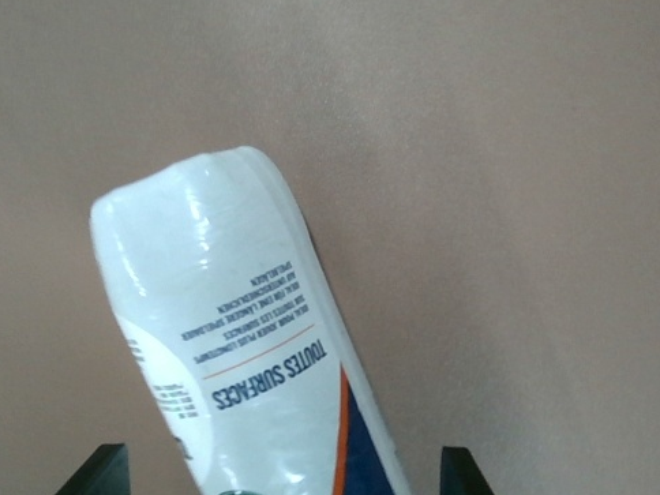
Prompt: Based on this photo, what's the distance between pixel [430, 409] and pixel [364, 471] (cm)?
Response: 6.5cm

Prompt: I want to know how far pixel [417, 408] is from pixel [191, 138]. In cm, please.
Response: 15.2cm

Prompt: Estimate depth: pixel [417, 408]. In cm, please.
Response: 23.1cm

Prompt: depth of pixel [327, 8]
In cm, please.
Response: 21.3cm

